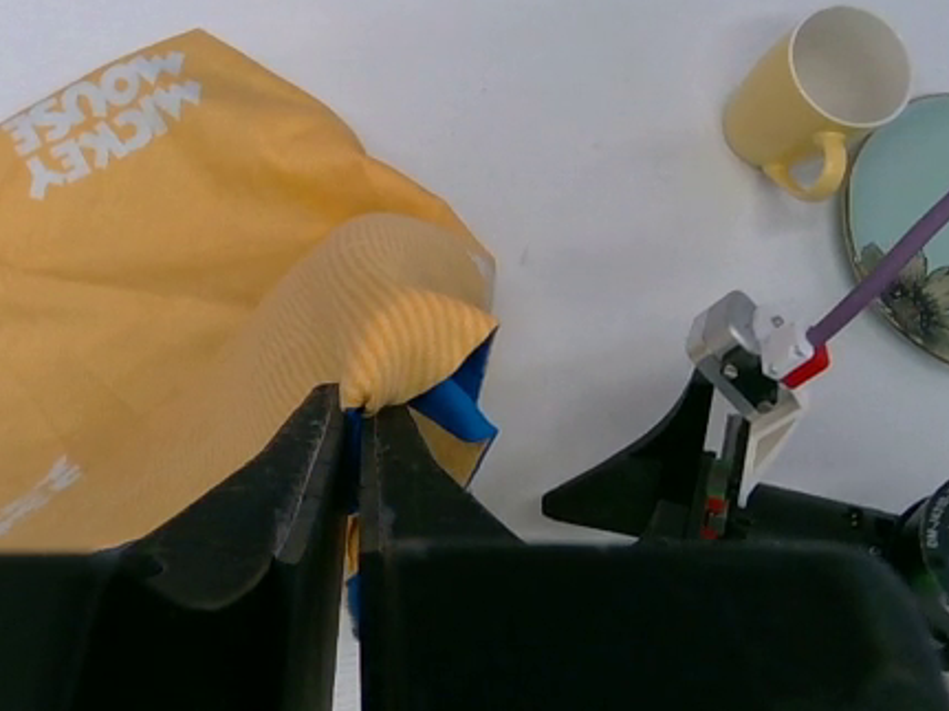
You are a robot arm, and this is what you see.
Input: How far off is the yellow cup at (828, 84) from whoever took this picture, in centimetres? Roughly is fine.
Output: It's roughly 55 cm from the lens.
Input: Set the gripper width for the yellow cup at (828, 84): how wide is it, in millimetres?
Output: It measures about 75 mm.
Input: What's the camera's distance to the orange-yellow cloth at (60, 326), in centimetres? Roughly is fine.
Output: The camera is 52 cm from the orange-yellow cloth at (60, 326).
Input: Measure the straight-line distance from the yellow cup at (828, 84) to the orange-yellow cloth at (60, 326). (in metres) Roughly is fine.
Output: Roughly 0.51 m in a straight line.
